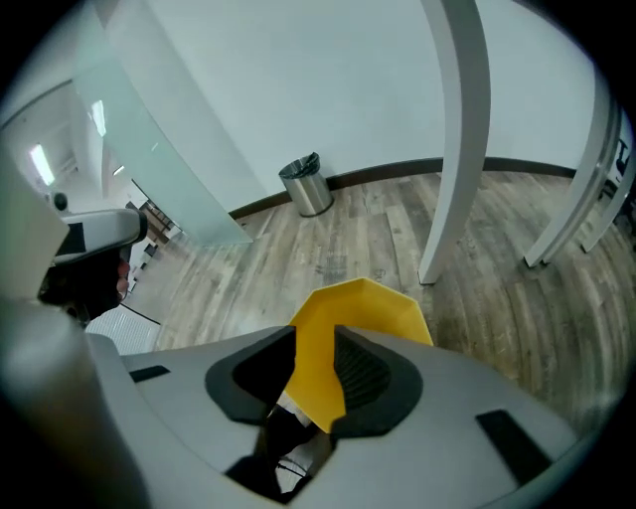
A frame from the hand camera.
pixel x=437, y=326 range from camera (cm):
35.5
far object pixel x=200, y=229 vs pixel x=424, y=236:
pixel x=200, y=229
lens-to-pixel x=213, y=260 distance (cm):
106.9
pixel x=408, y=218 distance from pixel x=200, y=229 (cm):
148.7
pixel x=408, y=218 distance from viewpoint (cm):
63.8
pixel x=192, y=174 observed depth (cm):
63.2
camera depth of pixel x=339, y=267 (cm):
62.2
